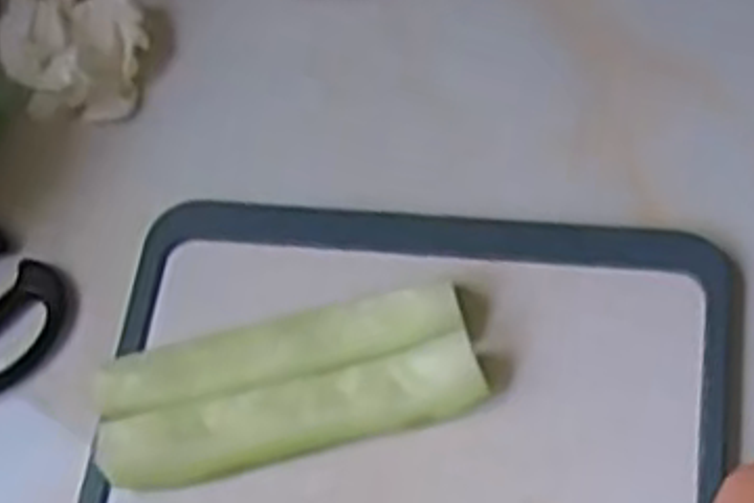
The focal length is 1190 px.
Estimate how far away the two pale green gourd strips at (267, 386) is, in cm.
53.7
